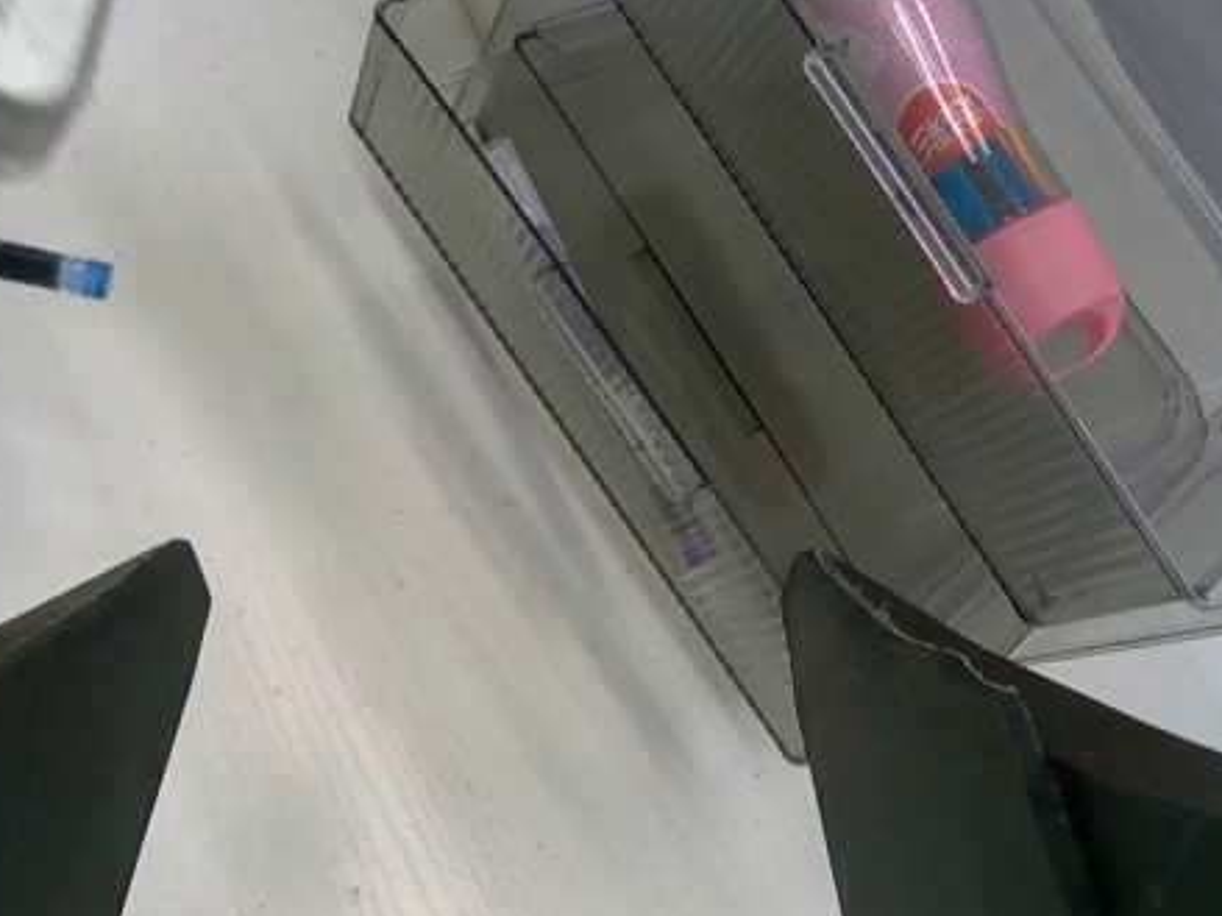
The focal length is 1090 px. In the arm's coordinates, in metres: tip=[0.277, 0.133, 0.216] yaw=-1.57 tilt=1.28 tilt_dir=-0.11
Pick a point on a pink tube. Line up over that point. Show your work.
Pink tube: pixel (956, 162)
Where the gripper would land: (284, 738)
Error right in the image ≈ 0.139 m
Error up in the image ≈ 0.136 m
Image right, in the arm's axes = (cos(yaw), sin(yaw)) = (cos(-1.57), sin(-1.57)) = (0.001, -1.000)
Image up, in the arm's axes = (-sin(yaw), cos(yaw)) = (1.000, 0.001)
Move = error right × image right + error up × image up = 0.139 × (0.001, -1.000) + 0.136 × (1.000, 0.001) = (0.136, -0.139) m
Target = tip + move = (0.277, 0.133) + (0.136, -0.139) = (0.413, -0.006) m
Length of the move = √(0.136² + (-0.139)²) = 0.194 m
Already lined up (within 0.02 m)? 0.194 ≥ 0.02, so no
